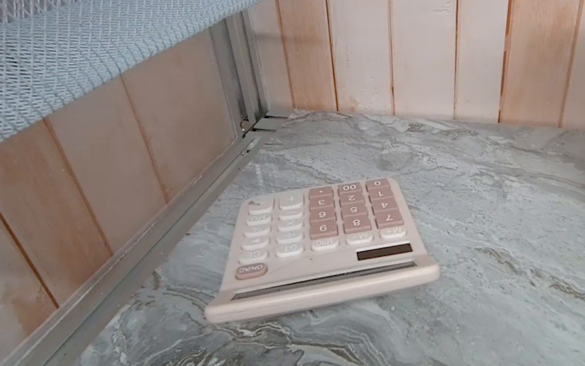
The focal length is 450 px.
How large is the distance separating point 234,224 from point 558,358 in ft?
0.820

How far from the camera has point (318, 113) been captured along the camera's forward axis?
507mm

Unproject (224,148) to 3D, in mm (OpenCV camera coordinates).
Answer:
(-65, -34, 509)

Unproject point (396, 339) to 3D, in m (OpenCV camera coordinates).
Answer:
(0.059, 0.084, 0.249)

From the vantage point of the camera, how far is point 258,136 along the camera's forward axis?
49.6 centimetres

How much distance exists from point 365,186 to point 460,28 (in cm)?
19.3

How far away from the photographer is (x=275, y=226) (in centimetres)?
32.7

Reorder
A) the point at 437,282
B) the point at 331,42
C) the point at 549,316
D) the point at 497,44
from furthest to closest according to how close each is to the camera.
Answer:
the point at 331,42
the point at 497,44
the point at 437,282
the point at 549,316

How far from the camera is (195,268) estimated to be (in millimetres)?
339

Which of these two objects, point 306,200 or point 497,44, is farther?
point 497,44

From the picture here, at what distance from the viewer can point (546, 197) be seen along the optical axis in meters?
0.316

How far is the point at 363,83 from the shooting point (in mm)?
492

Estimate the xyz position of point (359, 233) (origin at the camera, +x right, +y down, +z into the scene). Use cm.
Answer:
(4.5, 3.1, 29.5)

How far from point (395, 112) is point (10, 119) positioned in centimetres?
37.1

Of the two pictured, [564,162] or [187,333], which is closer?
[187,333]

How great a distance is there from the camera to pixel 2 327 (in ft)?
1.180

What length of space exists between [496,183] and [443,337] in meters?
0.156

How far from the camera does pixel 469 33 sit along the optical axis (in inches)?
16.40

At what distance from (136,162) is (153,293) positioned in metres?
0.144

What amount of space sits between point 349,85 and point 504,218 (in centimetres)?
24.8

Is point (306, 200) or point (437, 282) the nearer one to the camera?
point (437, 282)

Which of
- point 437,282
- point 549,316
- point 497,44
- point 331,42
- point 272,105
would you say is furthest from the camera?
point 272,105

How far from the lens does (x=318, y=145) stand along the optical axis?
453 millimetres
